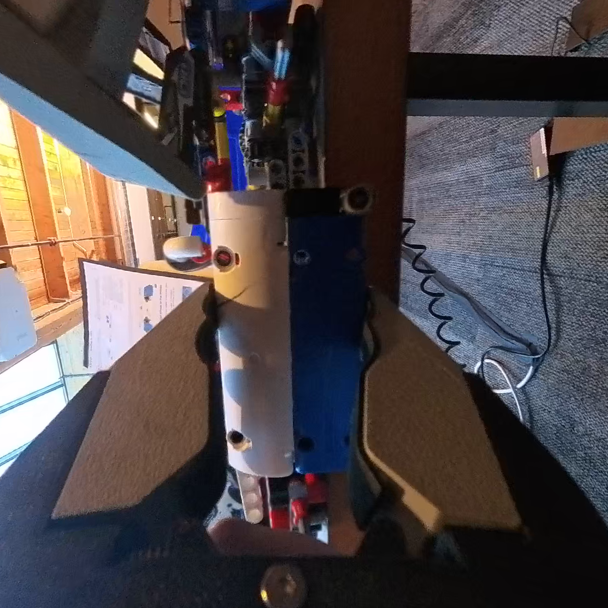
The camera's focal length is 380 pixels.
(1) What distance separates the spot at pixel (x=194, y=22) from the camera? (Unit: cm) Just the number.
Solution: 13.5
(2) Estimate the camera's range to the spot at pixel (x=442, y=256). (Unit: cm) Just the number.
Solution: 135.9
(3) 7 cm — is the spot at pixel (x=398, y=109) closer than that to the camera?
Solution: No
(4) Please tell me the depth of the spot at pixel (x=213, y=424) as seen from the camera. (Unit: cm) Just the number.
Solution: 7.6
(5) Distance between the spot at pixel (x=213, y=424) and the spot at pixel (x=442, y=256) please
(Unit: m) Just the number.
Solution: 1.388
